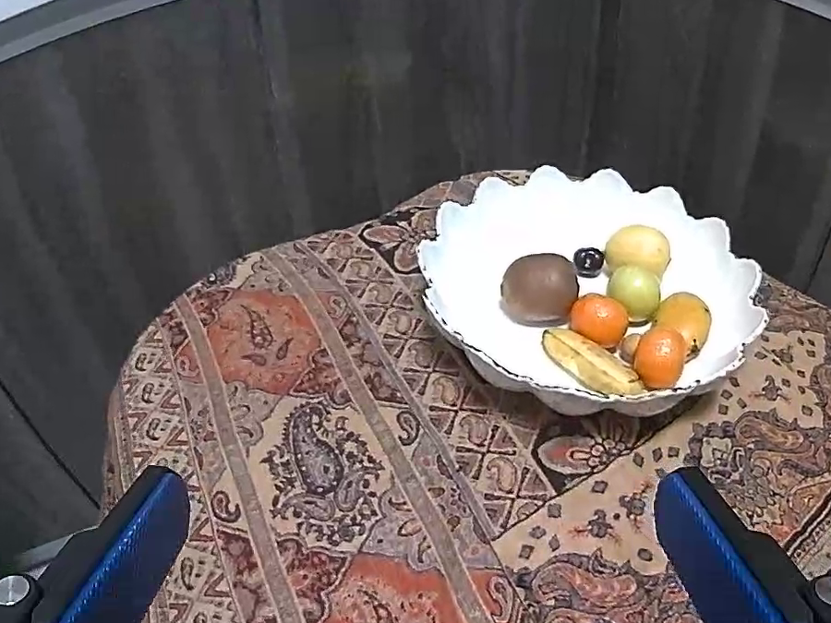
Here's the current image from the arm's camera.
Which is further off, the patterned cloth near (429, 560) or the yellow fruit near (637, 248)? The yellow fruit
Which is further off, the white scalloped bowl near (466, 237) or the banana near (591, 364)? The white scalloped bowl
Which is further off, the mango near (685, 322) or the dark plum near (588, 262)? The dark plum
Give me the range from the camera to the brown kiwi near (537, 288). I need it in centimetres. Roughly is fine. 44 cm
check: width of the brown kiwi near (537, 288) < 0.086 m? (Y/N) Y
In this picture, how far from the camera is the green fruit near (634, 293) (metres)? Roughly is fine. 0.44 m
